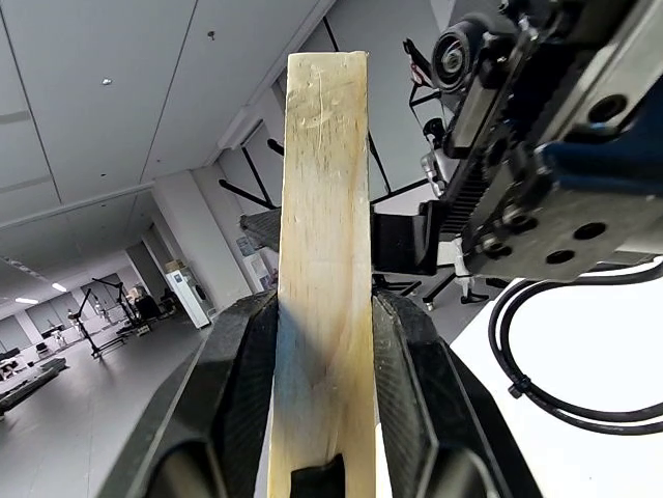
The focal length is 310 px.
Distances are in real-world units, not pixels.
Q1. What's the length of the vector from the spot at [579, 439] to the spot at [524, 164]?
A1. approx. 18.7 inches

Q2. In three-dimensional space, how far apart are the spot at [513, 257] and the spot at [496, 42]?
A2. approx. 2.6 inches

Q3. Camera-to-spot at [496, 42] range?
A3. approx. 3.7 inches

Q4. I want to know how far the spot at [579, 439] is from the camera.
A4. approx. 15.2 inches

Q5. What's the distance from my viewpoint to the spot at [513, 257]?
A5. approx. 3.3 inches

Q6. Find which of the spot at [467, 241] and the spot at [524, 164] lies farther from the camera.
A6. the spot at [467, 241]

